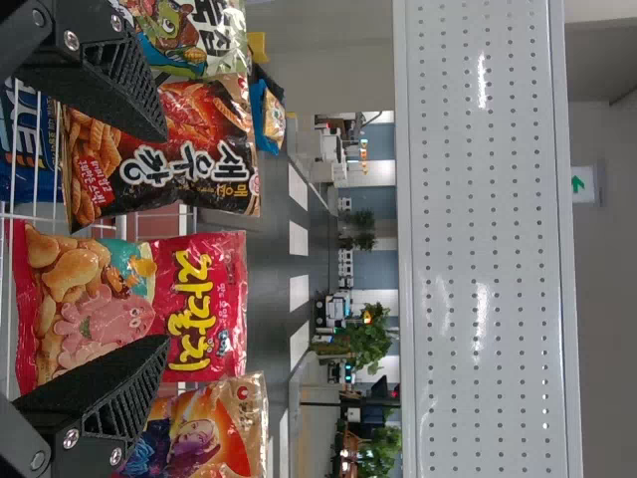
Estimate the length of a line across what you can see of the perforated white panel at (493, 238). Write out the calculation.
Actual span ≈ 19.4 cm
Endpoints: (398, 241), (572, 236)
Span in the image = √((572 - 398)² + (241 - 236)²) = 174 px
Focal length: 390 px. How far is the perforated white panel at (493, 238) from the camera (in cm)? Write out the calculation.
Depth = focal length × actual span / span in the image = 390 × 19.4 / 174 = 43.5 cm
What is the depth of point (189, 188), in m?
0.43
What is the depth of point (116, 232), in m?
0.49
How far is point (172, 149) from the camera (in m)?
0.40
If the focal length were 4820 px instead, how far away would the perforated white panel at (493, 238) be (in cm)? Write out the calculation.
Depth = focal length × actual span / span in the image = 4820 × 19.4 / 174 = 537.4 cm
